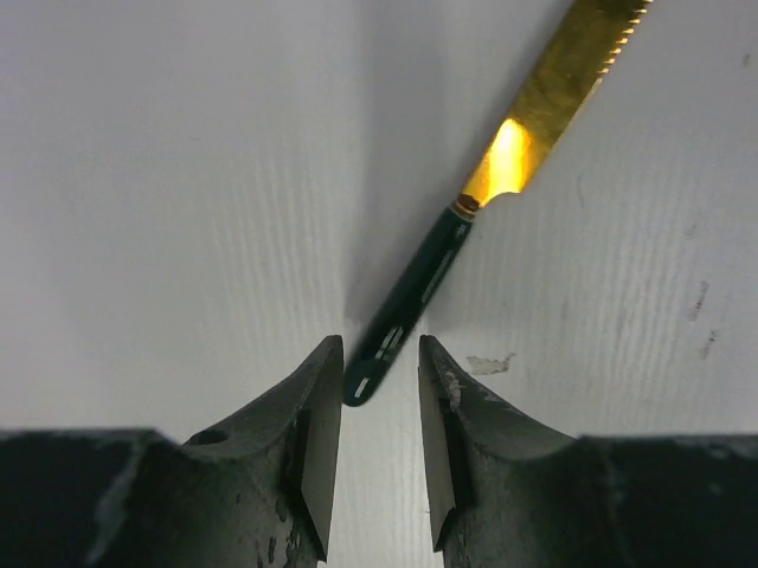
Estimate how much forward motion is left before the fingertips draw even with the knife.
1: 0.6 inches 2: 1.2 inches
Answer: 2: 1.2 inches
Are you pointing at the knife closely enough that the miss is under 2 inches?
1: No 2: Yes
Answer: 1: No
